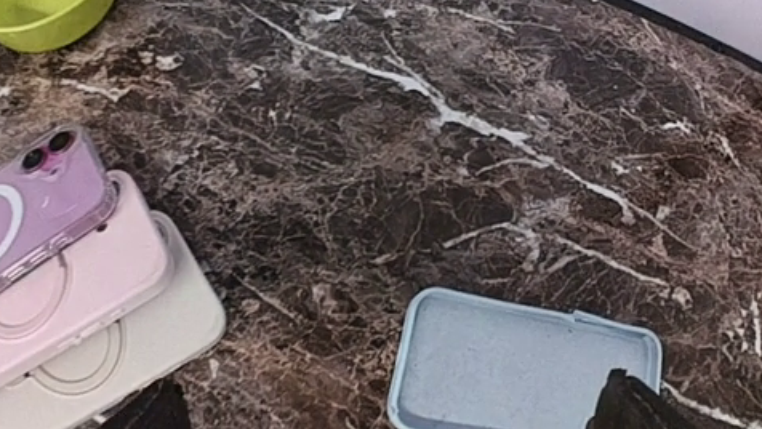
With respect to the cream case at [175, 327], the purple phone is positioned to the left in the frame.
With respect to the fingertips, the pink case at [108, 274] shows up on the left side of the frame.
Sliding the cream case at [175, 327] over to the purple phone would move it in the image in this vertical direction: up.
